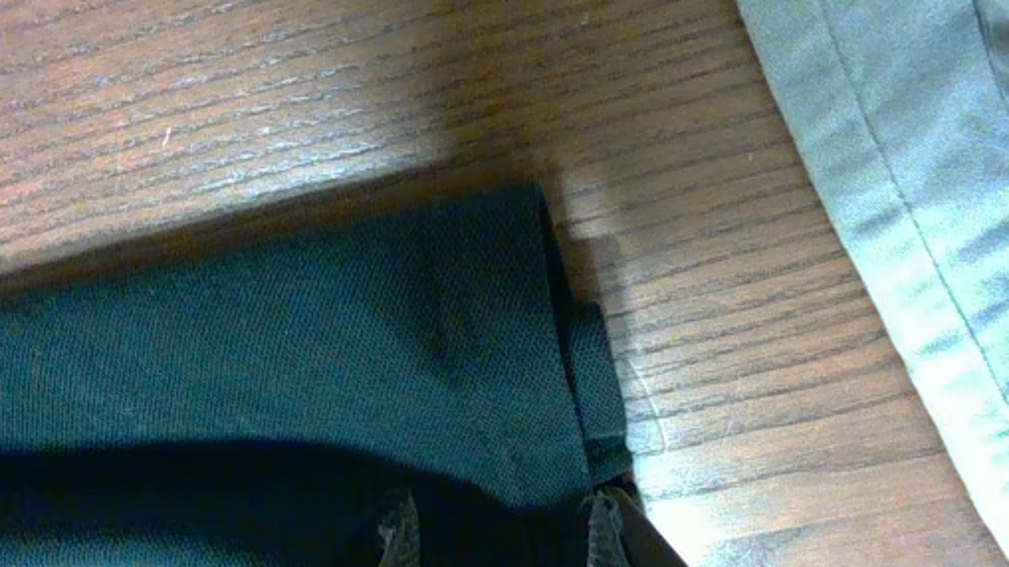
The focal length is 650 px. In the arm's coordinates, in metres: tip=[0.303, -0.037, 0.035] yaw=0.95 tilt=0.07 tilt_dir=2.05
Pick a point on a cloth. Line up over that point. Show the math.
Cloth: at (940, 50)
Where the gripper would land: (500, 416)
Offset right in the picture ≈ 0.075 m
Offset up in the picture ≈ 0.069 m
Picture right, in the arm's axes = (cos(yaw), sin(yaw)) = (cos(0.95), sin(0.95)) = (0.582, 0.813)
Picture up, in the arm's axes = (-sin(yaw), cos(yaw)) = (-0.813, 0.582)
Move = offset right * picture right + offset up * picture up = 0.075 * (0.582, 0.813) + 0.069 * (-0.813, 0.582) = (-0.012, 0.101) m
Target = tip + move = (0.303, -0.037) + (-0.012, 0.101) = (0.291, 0.064) m
Distance to move = sqrt((-0.012)^2 + 0.101^2) = 0.102 m
Lined up before the move (within 0.02 m)? 0.102 >= 0.02, so no
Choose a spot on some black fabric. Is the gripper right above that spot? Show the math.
Black fabric: at (157, 427)
Where the gripper would land: (500, 416)
Offset right in the picture ≈ -0.072 m
Offset up in the picture ≈ -0.006 m
Picture right, in the arm's axes = (cos(yaw), sin(yaw)) = (cos(0.95), sin(0.95)) = (0.582, 0.813)
Picture up, in the arm's axes = (-sin(yaw), cos(yaw)) = (-0.813, 0.582)
Move = offset right * picture right + offset up * picture up = -0.072 * (0.582, 0.813) + (-0.006) * (-0.813, 0.582) = (-0.037, -0.062) m
Target = tip + move = (0.303, -0.037) + (-0.037, -0.062) = (0.266, -0.099) m
Distance to move = sqrt((-0.037)^2 + (-0.062)^2) = 0.072 m
Lined up (within 0.02 m)? 0.072 >= 0.02, so no
